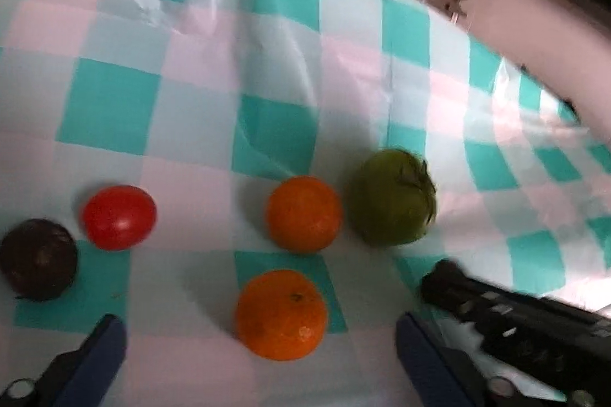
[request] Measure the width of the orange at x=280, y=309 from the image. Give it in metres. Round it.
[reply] 0.04 meters
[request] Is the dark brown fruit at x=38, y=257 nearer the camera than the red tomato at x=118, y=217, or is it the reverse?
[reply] the dark brown fruit
